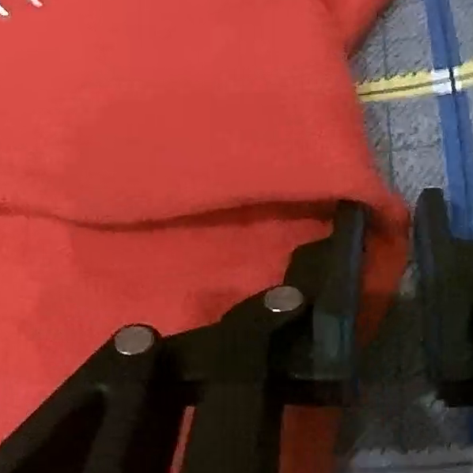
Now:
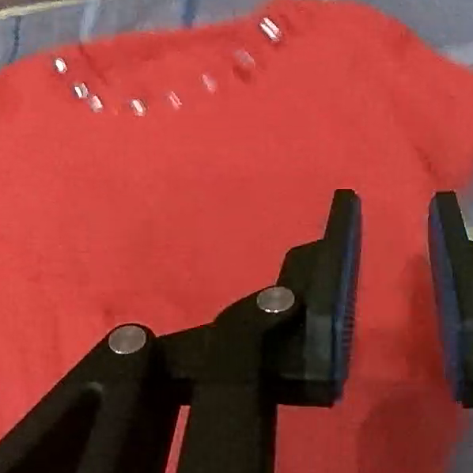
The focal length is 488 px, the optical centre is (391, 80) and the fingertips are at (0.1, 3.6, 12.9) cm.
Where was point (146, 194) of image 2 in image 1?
[56, 93]
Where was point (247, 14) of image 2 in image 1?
out of view
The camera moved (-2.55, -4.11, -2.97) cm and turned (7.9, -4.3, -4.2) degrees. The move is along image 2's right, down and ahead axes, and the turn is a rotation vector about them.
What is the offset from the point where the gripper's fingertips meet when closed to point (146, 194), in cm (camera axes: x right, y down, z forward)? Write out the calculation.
Same point in image 1: (56, 93)
Lens distortion: too large to triangulate
Estimated depth ≈ 21.2 cm
Right of the camera ≈ -12.0 cm
Down from the camera ≈ 5.6 cm
Offset = (right, down, depth) − fingertips = (-12.0, 5.6, 21.2) − (0.1, 3.6, 12.9) = (-12.1, 2.0, 8.3) cm
If I closed now, would that point be between the fingertips? no
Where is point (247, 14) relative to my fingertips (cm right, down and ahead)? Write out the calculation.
Same point in image 1: out of view, so can't triangulate
Estimated depth ≈ 30.9 cm
Right of the camera ≈ -9.5 cm
Down from the camera ≈ -4.3 cm
Offset = (right, down, depth) − fingertips = (-9.5, -4.3, 30.9) − (0.1, 3.6, 12.9) = (-9.6, -7.9, 18.0) cm
If I closed now, would that point be between the fingertips? no
